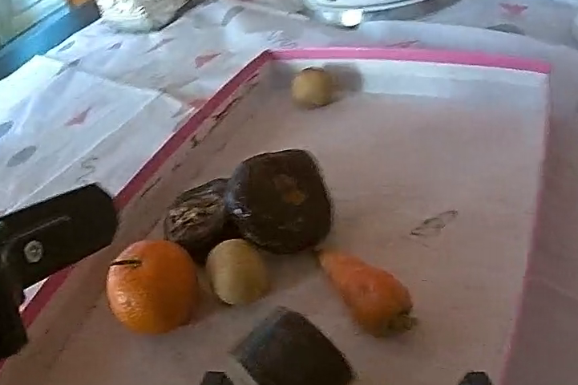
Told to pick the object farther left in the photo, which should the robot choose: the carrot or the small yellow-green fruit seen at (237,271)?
the small yellow-green fruit
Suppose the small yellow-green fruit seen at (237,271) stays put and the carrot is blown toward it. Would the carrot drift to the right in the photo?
no
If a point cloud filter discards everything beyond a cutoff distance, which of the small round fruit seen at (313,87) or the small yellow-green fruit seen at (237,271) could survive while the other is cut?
the small yellow-green fruit
